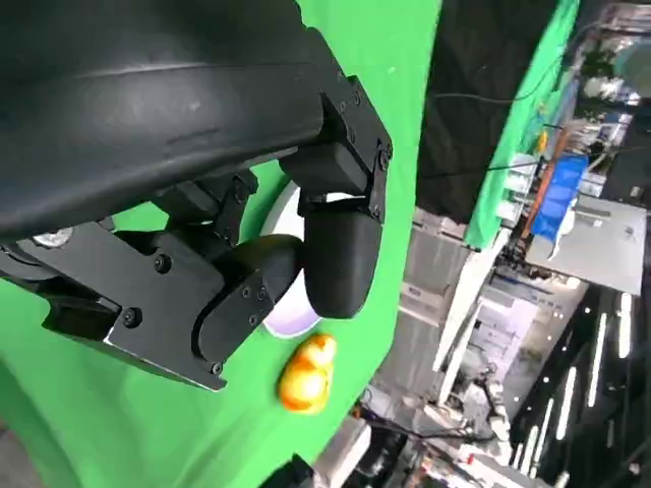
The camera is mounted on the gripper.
Quick one: depth of pixel (453,133)? [inches] Write numbers in words.
=> Forty-one inches
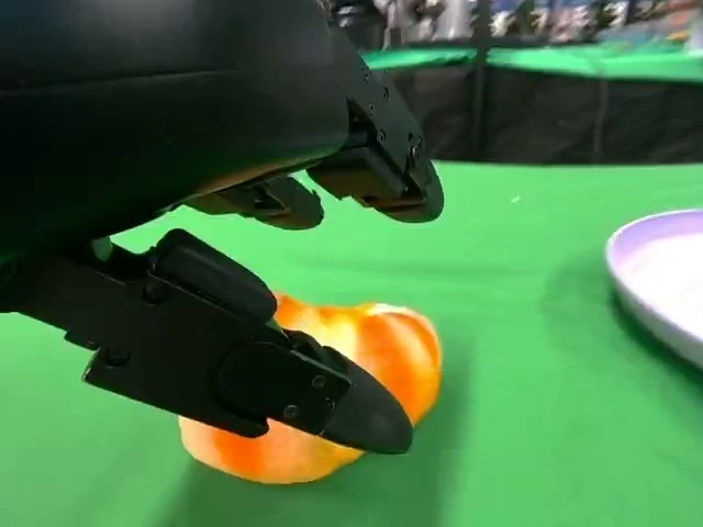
Quick one: depth of the bread located at (403,357)? [inches] Write numbers in words.
=> Six inches
